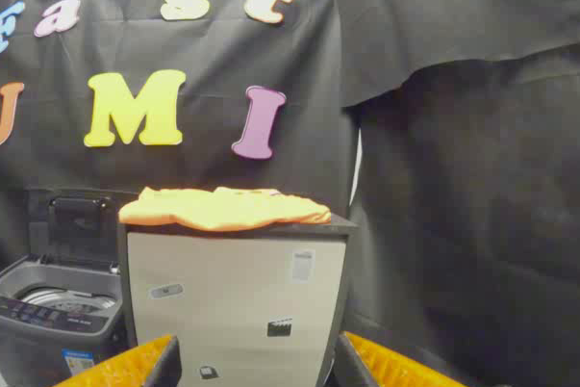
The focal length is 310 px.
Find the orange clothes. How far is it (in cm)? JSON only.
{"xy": [225, 208], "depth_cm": 51.0}
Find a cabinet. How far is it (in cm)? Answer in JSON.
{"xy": [234, 329], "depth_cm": 47.8}
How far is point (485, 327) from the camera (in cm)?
48.7
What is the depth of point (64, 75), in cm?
86.6
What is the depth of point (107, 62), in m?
0.89
